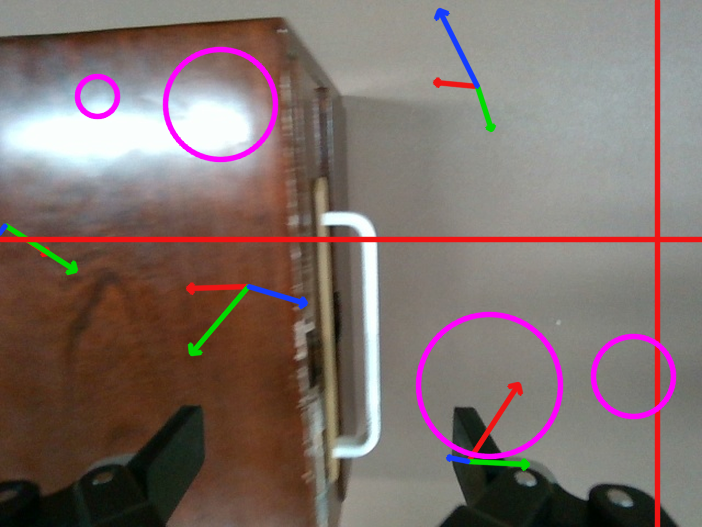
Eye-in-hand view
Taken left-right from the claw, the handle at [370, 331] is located 2.0 centimeters right.
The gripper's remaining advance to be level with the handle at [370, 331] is 11.2 centimeters.
